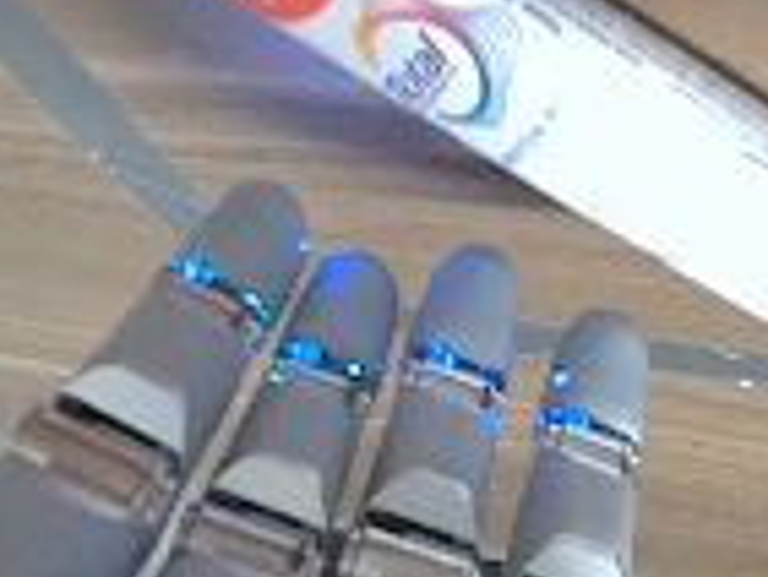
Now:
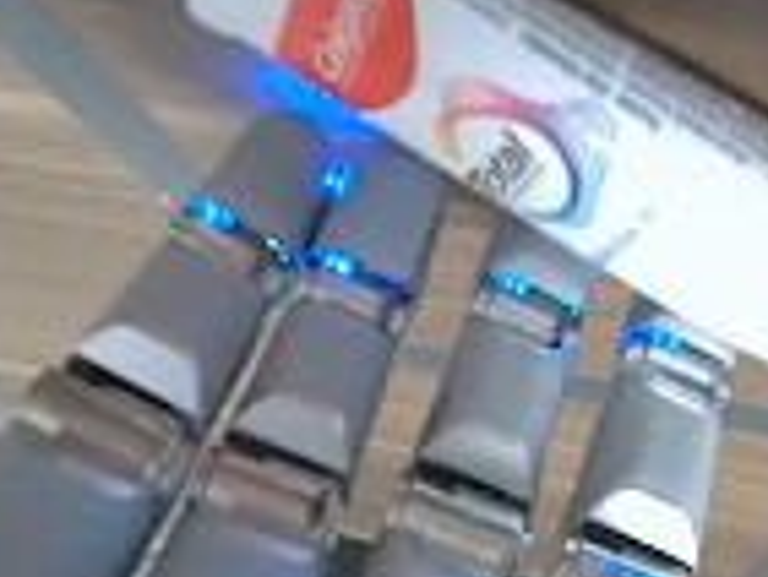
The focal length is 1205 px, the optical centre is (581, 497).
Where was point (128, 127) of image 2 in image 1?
[60, 82]
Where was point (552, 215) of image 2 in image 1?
[464, 116]
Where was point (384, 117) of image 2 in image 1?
[306, 27]
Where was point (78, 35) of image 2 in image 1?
out of view
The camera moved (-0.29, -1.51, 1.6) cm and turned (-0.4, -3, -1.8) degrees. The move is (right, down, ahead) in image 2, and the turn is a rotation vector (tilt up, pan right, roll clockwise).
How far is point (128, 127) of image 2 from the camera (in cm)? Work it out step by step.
Match in image 1: (60, 82)
Lens distortion: small, but non-square pixels can throw off triangulation
Depth by eye: about 20.2 cm
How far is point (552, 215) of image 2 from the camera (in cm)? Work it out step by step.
Match in image 1: (464, 116)
Lens distortion: small, but non-square pixels can throw off triangulation
Depth by eye: about 13.2 cm
